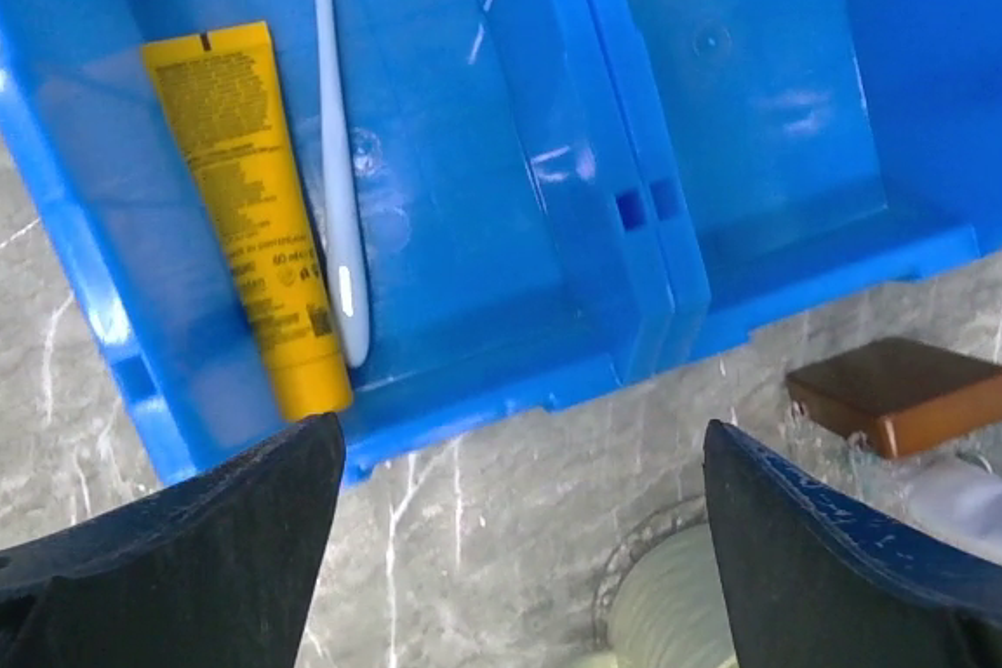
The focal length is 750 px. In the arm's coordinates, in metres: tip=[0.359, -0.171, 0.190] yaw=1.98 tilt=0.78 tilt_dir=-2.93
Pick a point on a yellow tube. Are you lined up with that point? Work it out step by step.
Yellow tube: at (213, 68)
Spot straight below the gripper: (460, 335)
Error right in the picture ≈ -0.092 m
Error up in the picture ≈ 0.102 m
Picture right, in the arm's axes = (cos(yaw), sin(yaw)) = (cos(1.98), sin(1.98)) = (-0.398, 0.917)
Picture up, in the arm's axes = (-sin(yaw), cos(yaw)) = (-0.917, -0.398)
Move = error right × picture right + error up × picture up = -0.092 × (-0.398, 0.917) + 0.102 × (-0.917, -0.398) = (-0.057, -0.125) m
Goal = tip + move = (0.359, -0.171) + (-0.057, -0.125) = (0.302, -0.296) m
Distance to move = √((-0.057)² + (-0.125)²) = 0.137 m
Lined up (within 0.02 m)? 0.137 ≥ 0.02, so no
